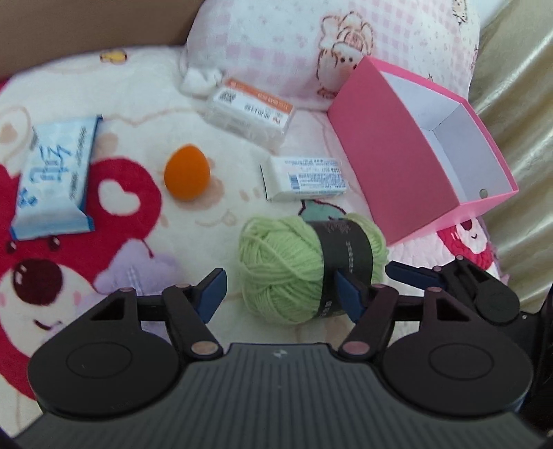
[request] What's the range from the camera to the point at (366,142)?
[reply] It's about 27.8 cm away.
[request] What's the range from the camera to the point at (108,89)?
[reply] It's about 21.4 cm away.
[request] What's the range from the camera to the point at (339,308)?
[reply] It's about 17.1 cm away.
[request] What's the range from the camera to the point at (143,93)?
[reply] It's about 23.2 cm away.
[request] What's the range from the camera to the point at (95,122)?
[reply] It's about 18.8 cm away.
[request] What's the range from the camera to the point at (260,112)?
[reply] It's about 24.5 cm away.
